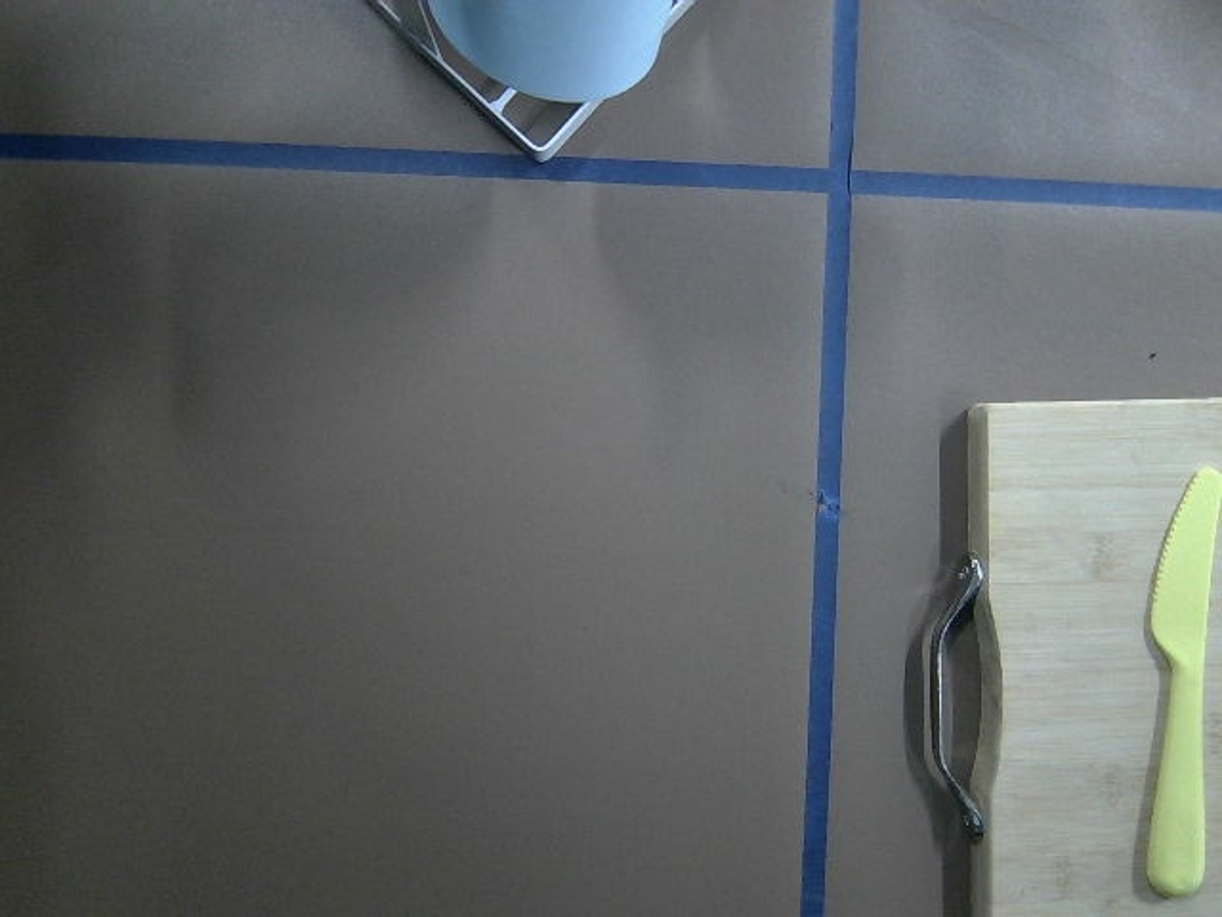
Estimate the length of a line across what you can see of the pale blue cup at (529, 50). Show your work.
Real span ≈ 5.9 cm
Edge pixels: (459, 50), (657, 50)
Span in the image = 657 - 459 = 198 px
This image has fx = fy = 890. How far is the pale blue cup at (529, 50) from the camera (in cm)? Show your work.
Distance = focal length * real span / span in the image = 890 * 5.9 / 198 = 26.5 cm
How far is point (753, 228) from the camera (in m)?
0.365
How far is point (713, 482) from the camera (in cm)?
36.6
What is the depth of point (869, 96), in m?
0.366
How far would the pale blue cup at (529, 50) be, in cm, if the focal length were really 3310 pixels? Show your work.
Distance = focal length * real span / span in the image = 3310 * 5.9 / 198 = 98.6 cm
